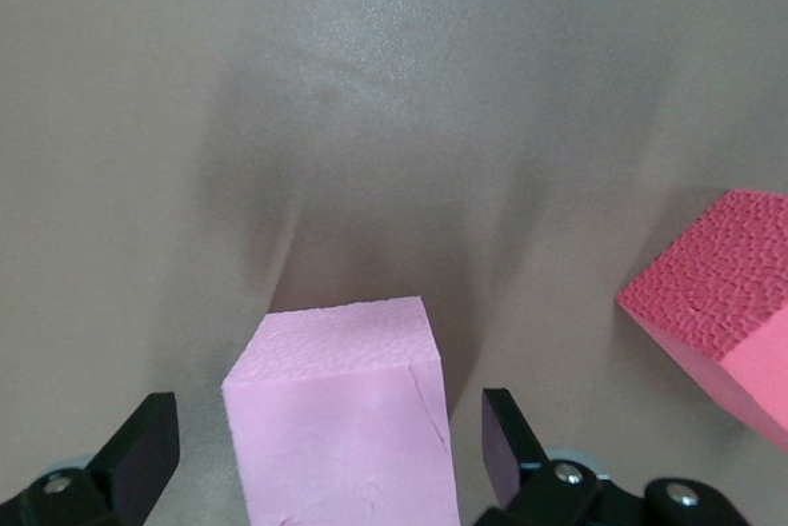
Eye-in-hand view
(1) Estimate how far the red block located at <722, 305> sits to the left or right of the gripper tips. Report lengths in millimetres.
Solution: right by 119 millimetres
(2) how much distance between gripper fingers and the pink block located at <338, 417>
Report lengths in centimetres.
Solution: 2.3 centimetres
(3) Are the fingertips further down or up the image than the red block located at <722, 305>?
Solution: down
